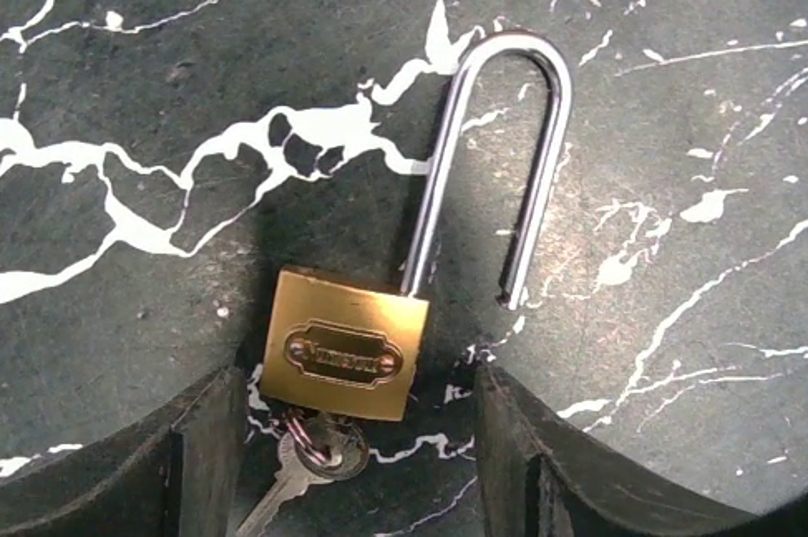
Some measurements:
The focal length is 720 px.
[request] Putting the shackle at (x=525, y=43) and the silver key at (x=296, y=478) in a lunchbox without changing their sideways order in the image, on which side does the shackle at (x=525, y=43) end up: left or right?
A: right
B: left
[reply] A
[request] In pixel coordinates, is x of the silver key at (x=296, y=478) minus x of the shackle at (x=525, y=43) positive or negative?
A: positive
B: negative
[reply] B
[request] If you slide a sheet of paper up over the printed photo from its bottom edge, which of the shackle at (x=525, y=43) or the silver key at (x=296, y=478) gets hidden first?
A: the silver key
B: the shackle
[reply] A
